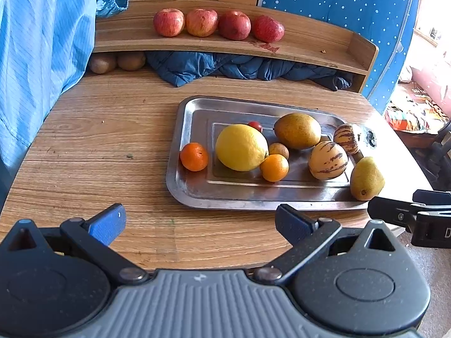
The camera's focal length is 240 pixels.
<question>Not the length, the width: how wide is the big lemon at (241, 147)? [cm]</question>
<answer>Around 5.9 cm</answer>
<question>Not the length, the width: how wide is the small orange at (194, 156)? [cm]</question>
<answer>Around 3.2 cm</answer>
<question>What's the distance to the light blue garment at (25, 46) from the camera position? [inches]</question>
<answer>Around 9.7 in</answer>
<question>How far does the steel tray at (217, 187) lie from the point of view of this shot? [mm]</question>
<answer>Around 272 mm</answer>
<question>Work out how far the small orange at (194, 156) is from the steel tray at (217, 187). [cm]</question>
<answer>Around 4.5 cm</answer>
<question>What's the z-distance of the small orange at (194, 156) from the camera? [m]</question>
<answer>Around 0.267 m</answer>
